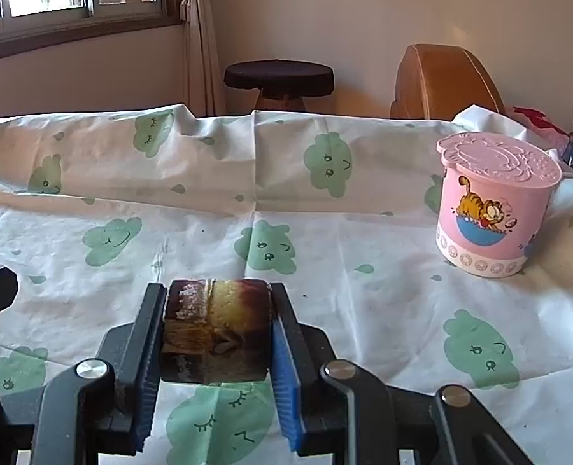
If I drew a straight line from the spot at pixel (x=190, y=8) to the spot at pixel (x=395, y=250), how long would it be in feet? Roughly 7.2 feet in a straight line.
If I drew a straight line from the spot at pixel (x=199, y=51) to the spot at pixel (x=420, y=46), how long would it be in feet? Roughly 4.5 feet in a straight line.
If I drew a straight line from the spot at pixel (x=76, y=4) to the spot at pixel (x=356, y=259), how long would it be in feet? Roughly 6.1 feet in a straight line.
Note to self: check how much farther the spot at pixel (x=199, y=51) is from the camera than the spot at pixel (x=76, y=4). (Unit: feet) About 2.2 feet further away.
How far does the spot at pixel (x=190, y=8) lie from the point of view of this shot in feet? 6.4 feet.
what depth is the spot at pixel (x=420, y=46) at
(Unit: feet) It's about 4.1 feet away.
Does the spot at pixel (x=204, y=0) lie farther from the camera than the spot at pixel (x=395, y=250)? Yes
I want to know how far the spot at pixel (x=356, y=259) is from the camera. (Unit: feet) It's roughly 0.9 feet from the lens.
